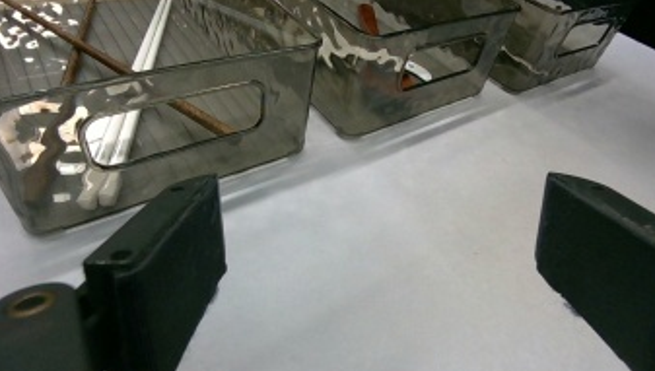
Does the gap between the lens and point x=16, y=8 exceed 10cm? Yes
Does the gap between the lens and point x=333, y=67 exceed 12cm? Yes
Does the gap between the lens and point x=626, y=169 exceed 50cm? No
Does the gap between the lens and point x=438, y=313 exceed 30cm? No
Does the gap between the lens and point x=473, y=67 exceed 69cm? No
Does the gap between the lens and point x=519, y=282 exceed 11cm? Yes
